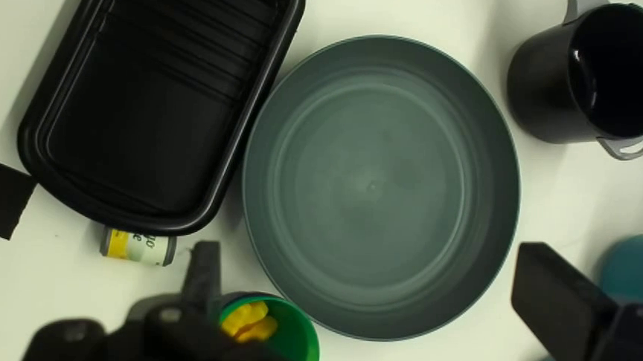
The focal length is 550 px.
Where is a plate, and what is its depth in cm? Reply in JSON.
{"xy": [373, 181], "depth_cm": 48.2}
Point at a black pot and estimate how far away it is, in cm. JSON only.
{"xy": [592, 73], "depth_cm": 54.1}
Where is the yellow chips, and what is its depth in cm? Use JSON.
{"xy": [248, 320], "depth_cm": 38.9}
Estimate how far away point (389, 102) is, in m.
0.485
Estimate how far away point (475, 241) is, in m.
0.489
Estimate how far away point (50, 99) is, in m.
0.387
